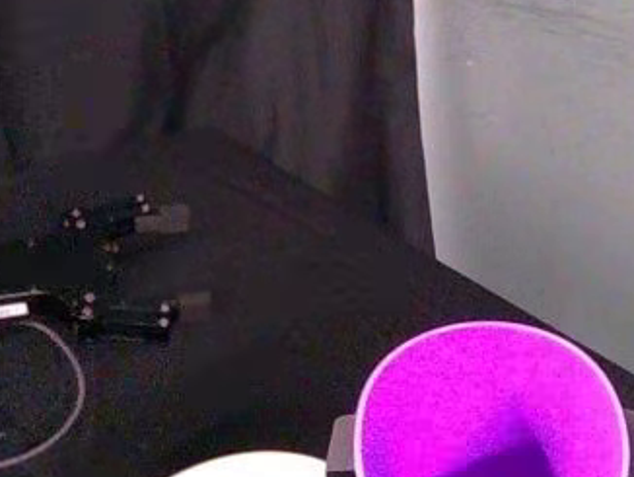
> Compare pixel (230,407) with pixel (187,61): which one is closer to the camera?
pixel (230,407)
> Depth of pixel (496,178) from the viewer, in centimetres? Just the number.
100.3
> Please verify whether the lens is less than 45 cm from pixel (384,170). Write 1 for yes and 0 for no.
0
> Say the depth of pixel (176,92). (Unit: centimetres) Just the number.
97.5
